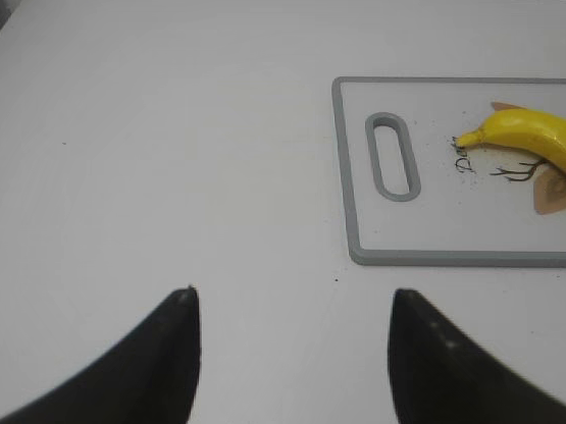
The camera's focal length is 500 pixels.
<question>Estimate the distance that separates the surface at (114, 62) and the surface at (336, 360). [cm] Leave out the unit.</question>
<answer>39.6</answer>
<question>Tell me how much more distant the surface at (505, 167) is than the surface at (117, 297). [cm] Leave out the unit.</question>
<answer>7.7</answer>
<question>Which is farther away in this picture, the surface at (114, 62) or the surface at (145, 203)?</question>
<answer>surface at (114, 62)</answer>
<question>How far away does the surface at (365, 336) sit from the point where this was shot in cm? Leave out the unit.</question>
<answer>35.8</answer>
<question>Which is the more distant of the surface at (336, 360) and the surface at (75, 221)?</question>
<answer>surface at (75, 221)</answer>
